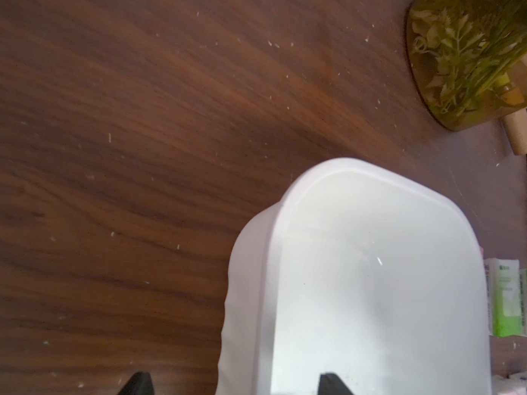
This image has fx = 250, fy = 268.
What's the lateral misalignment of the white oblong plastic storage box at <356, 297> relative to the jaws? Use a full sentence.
Taken left-right from the claw, the white oblong plastic storage box at <356, 297> is located 8.8 centimeters right.
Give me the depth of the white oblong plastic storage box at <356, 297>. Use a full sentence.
The camera depth at the white oblong plastic storage box at <356, 297> is 19.5 centimeters.
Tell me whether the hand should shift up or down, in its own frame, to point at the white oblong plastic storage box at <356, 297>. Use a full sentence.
In the end effector's frame, pointing straight at the white oblong plastic storage box at <356, 297> requires the gripper to move down.
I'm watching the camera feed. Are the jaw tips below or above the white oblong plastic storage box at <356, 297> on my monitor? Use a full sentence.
In the photo, the jaw tips are below the white oblong plastic storage box at <356, 297>.
